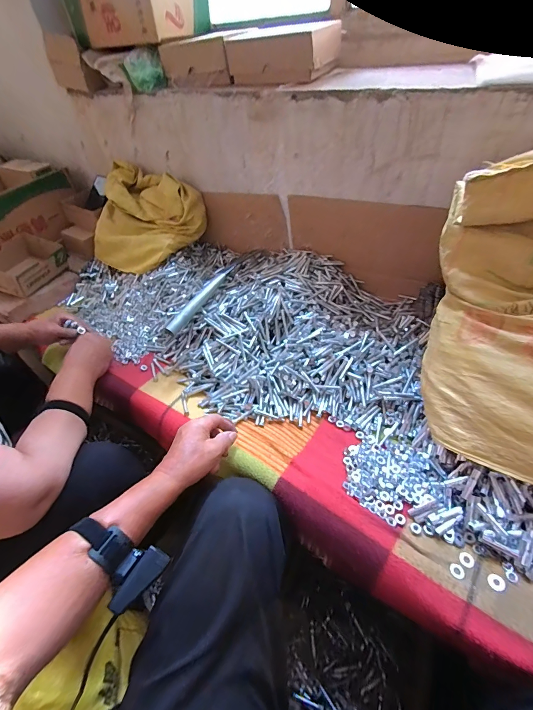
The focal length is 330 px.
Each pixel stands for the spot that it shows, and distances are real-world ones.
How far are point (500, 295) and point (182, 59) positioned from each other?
75.2cm

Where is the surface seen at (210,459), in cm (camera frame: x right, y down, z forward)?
(-7.9, 14.9, 47.2)

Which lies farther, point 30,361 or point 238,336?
point 30,361

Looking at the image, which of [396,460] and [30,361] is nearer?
[396,460]

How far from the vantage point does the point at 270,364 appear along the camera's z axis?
649mm

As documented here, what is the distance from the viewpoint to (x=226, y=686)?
0.37m

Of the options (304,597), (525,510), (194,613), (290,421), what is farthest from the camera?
(304,597)

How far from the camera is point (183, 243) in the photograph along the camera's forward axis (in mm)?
857

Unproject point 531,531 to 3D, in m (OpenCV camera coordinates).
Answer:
(0.335, 0.223, 0.417)

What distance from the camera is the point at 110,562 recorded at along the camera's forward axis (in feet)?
1.18

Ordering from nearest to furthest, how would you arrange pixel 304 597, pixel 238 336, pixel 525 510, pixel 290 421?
1. pixel 525 510
2. pixel 290 421
3. pixel 238 336
4. pixel 304 597

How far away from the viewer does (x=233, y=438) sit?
528 mm

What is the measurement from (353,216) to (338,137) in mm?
152

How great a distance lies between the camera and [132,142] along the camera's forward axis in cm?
84.7

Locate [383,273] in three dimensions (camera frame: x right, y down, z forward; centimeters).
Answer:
(25.1, -17.6, 71.1)

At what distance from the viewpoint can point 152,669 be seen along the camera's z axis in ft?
1.20

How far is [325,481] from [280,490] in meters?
0.07

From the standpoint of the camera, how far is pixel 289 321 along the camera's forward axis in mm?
674

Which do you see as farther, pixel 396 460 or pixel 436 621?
pixel 396 460

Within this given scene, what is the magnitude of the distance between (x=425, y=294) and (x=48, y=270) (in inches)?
37.59

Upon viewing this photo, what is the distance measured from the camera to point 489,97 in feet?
1.48

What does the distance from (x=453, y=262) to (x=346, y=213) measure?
28.2cm

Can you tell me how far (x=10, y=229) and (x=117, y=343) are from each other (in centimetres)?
50.8
